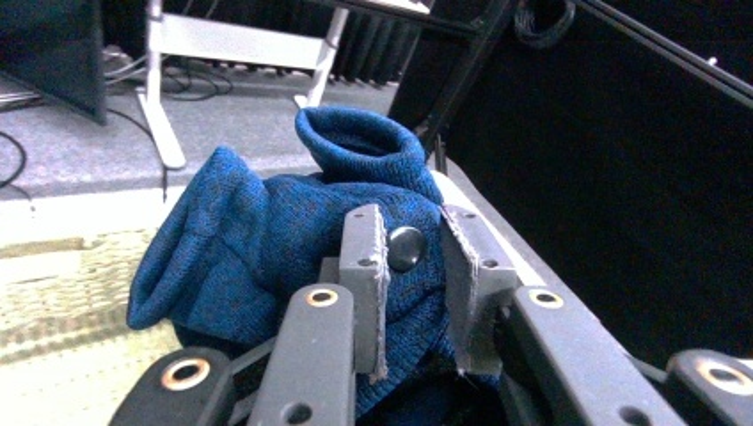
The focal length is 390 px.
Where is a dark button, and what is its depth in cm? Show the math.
Pixel: (405, 245)
Opposite edges: (406, 226), (406, 270)
Size in the image = 270 - 226 = 44 px
Real size: about 1.2 cm
Distance from the camera = focal length * real size / size in the image = 390 * 1.2 / 44 = 10.6 cm
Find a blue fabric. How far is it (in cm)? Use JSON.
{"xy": [267, 240], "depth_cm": 12.2}
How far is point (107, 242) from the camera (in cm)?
31.6
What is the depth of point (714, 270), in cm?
112.9
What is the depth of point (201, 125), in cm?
168.4
